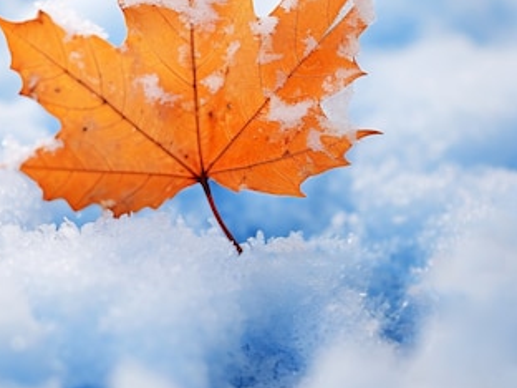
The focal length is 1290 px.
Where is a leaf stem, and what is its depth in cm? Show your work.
Pixel: (216, 213)
Opposite edges: (201, 176), (237, 251)
Size in pixels = √((237 − 201)² + (251 − 176)²) = 83 px
Actual size ≈ 1.6 cm
Distance from the camera = focal length × actual size / size in pixels = 1290 × 1.6 / 83 = 24.9 cm
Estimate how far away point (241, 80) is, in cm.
24.2
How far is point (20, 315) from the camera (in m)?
0.213
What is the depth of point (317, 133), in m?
0.240
